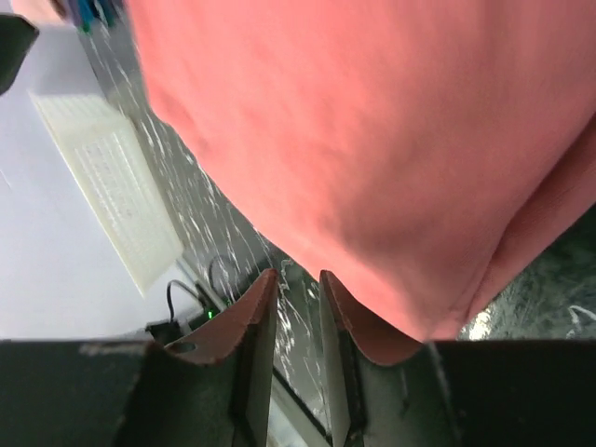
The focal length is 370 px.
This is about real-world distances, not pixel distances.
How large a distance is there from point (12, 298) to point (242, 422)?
920mm

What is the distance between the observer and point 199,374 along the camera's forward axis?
0.149 ft

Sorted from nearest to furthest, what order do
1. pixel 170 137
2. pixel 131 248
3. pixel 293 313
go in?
pixel 293 313 → pixel 170 137 → pixel 131 248

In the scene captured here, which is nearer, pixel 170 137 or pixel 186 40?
pixel 186 40

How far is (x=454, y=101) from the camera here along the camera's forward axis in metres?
0.086

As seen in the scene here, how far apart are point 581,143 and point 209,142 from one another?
0.183m

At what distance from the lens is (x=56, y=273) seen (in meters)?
0.796

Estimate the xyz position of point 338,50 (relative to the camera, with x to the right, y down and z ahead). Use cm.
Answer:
(1.1, -5.1, 10.5)

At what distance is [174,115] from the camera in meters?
0.248

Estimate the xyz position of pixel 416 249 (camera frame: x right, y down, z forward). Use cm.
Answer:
(3.8, 0.7, 12.0)

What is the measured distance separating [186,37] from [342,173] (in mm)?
111

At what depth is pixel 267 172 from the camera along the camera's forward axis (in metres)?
0.173

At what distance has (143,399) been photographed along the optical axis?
37mm

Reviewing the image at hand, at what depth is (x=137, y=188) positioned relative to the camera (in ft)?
1.938

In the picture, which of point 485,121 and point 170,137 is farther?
point 170,137

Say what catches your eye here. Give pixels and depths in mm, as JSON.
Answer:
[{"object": "shirt", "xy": [372, 141], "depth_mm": 112}]

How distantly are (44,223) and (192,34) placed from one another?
74.5 cm

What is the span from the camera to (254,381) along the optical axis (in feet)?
0.296
